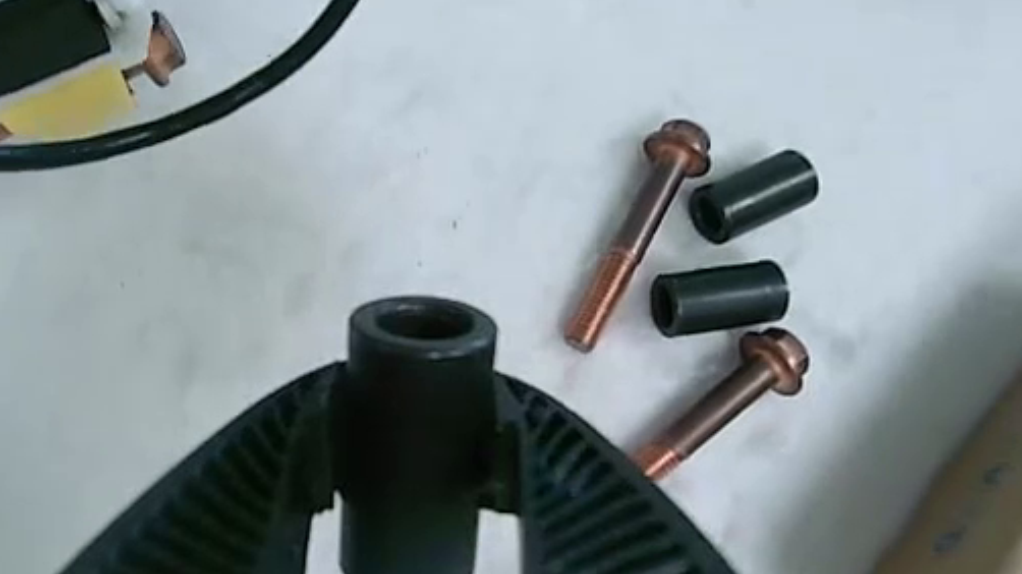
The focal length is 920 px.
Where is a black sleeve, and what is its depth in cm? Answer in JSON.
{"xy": [418, 446], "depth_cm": 11.8}
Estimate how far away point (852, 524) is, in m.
0.25
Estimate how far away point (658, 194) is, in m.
0.26
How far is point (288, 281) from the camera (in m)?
0.25
